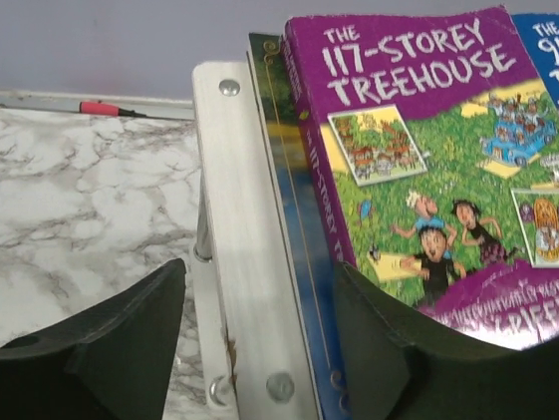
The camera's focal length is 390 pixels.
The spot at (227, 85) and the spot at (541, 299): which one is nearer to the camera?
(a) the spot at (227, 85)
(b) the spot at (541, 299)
b
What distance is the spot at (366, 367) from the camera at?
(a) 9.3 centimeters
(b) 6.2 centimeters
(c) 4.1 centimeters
a
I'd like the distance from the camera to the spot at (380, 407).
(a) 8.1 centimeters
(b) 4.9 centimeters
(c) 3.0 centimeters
a
